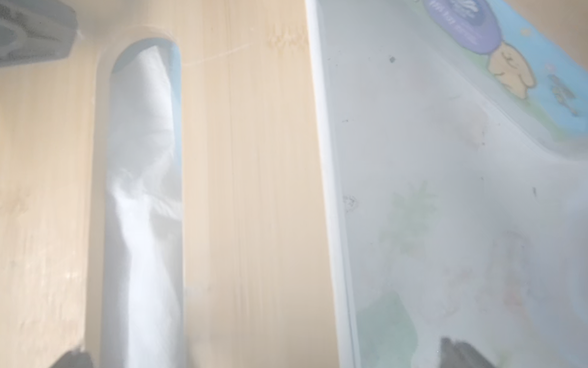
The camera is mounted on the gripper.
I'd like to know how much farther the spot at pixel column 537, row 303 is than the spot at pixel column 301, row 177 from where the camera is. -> About 9 cm.
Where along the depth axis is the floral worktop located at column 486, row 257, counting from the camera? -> About 21 cm.
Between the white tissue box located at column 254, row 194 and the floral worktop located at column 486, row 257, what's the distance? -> About 14 cm.
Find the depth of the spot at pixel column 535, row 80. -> About 17 cm.
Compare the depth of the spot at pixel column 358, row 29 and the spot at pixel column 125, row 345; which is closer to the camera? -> The spot at pixel column 125, row 345.
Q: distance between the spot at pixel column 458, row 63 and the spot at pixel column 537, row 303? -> About 11 cm.
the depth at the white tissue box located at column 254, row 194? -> About 12 cm.
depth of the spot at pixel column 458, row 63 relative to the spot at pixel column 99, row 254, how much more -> About 9 cm.
